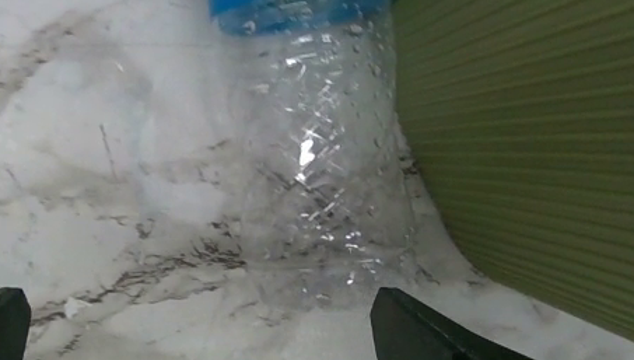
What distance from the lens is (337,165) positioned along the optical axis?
0.863 ft

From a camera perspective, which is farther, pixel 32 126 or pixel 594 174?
pixel 32 126

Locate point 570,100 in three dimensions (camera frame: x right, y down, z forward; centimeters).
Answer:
(6.4, -2.0, 16.8)

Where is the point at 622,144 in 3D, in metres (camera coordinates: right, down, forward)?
(0.072, -0.008, 0.158)

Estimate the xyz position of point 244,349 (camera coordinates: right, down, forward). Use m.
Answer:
(-0.031, 0.072, 0.252)

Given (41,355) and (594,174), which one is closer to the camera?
(594,174)

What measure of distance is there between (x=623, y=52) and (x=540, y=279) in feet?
0.349

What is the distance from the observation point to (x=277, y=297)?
256 mm

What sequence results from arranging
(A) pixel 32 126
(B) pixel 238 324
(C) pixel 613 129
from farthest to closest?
(B) pixel 238 324 → (A) pixel 32 126 → (C) pixel 613 129

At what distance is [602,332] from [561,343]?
21mm

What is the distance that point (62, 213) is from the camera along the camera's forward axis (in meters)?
0.229

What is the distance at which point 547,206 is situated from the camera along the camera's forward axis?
0.651 feet

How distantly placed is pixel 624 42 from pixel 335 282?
0.151 metres

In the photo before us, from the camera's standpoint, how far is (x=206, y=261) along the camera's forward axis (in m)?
0.247

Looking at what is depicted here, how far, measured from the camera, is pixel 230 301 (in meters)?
0.250

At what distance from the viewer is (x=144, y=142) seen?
9.41 inches

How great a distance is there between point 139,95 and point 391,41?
10.4cm

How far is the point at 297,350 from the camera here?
0.849 feet

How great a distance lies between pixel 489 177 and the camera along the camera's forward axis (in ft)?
0.730

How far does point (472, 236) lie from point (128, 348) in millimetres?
149

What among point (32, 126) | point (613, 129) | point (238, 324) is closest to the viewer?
point (613, 129)

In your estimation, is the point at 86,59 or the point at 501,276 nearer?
the point at 86,59

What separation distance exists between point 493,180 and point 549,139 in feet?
0.132
